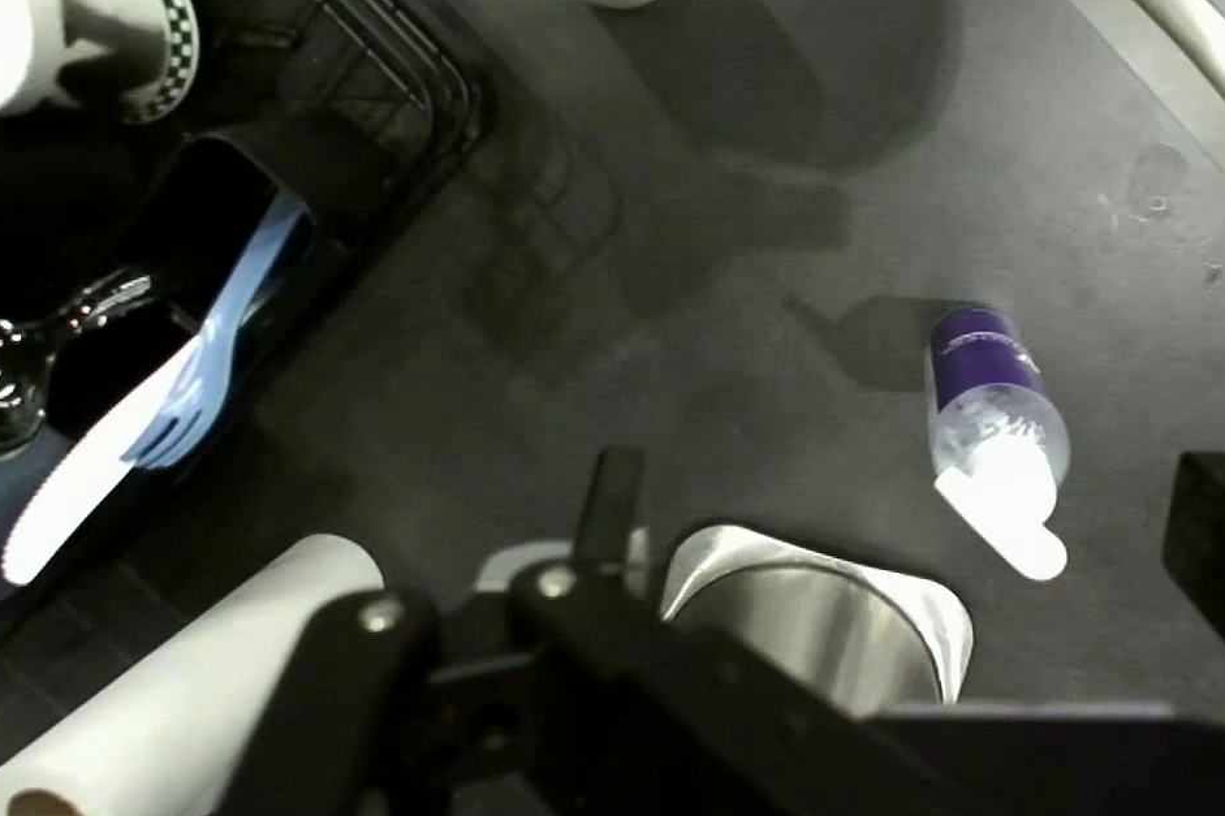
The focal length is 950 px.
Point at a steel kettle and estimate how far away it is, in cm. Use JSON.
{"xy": [799, 643], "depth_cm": 45.9}
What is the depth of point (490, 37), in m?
0.467
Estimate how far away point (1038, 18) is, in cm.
42.0
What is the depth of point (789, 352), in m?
0.486
